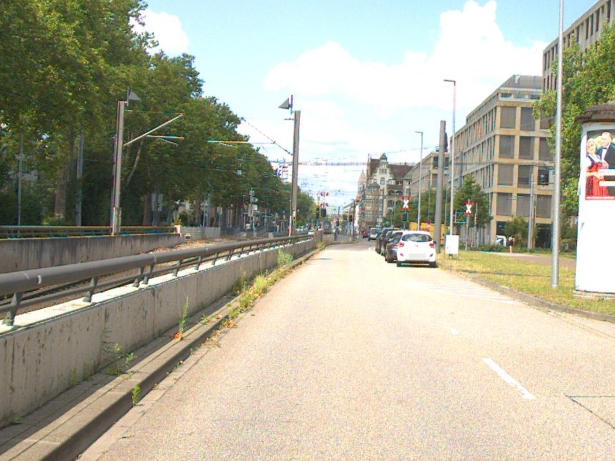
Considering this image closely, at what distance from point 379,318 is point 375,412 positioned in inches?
381

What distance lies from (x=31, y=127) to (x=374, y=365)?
192 feet

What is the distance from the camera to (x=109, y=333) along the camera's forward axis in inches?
398

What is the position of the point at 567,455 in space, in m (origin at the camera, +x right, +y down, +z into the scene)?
(1.88, 1.55, 7.38)

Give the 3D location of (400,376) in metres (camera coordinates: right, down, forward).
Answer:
(1.02, 1.53, 11.29)

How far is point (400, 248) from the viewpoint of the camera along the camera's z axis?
44.1 m

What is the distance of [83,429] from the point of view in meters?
7.47

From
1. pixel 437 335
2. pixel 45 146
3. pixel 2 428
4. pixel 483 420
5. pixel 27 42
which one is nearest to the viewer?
pixel 2 428

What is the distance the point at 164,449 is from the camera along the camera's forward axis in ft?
25.0

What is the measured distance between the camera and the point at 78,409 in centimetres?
826

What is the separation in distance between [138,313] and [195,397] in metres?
2.04

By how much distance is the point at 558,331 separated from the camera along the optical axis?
17120mm

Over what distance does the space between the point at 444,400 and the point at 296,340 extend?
5223 millimetres

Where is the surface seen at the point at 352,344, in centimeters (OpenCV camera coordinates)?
(62, 153, 1445)

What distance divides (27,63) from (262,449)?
166 feet

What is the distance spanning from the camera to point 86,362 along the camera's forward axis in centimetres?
930

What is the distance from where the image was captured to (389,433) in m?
8.19

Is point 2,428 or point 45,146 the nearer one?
point 2,428

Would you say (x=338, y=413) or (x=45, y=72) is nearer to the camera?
(x=338, y=413)

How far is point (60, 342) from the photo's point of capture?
846 centimetres

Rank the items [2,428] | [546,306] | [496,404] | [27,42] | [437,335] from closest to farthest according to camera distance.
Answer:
[2,428]
[496,404]
[437,335]
[546,306]
[27,42]

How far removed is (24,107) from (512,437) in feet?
181

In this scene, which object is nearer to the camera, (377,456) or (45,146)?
(377,456)
